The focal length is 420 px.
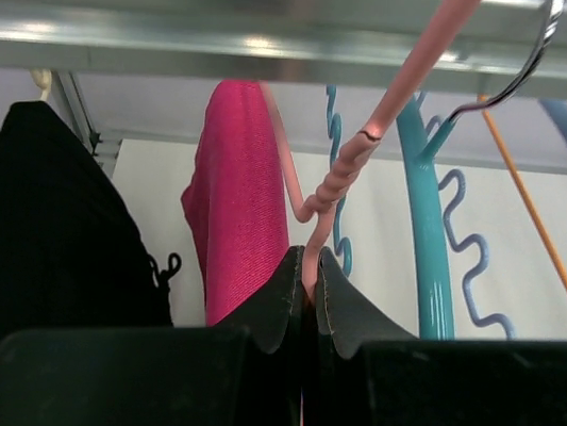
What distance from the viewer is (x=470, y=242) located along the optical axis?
0.647 metres

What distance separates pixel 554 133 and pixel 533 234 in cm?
20.4

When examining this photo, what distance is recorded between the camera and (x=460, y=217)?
0.693 m

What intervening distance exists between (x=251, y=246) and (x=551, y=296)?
0.603 meters

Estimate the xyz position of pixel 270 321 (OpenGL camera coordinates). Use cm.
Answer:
(-0.2, -2.1, -8.3)

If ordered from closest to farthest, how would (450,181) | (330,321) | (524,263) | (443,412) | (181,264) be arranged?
(443,412) < (330,321) < (181,264) < (524,263) < (450,181)

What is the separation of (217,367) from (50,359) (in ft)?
0.044

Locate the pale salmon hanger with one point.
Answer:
[334, 189]

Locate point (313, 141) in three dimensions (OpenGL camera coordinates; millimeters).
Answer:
(54, 129, -740)

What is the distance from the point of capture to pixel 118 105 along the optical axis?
26.53 inches

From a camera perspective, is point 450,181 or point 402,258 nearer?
point 402,258

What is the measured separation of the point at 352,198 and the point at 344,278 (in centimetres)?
59.0

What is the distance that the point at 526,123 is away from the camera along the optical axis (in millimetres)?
713

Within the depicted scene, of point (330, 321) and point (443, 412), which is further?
point (330, 321)

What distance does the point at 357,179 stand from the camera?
715mm

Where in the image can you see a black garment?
(52, 226)

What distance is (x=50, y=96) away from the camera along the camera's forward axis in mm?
610

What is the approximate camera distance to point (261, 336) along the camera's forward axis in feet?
0.247

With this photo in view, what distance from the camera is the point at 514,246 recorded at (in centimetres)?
66.9
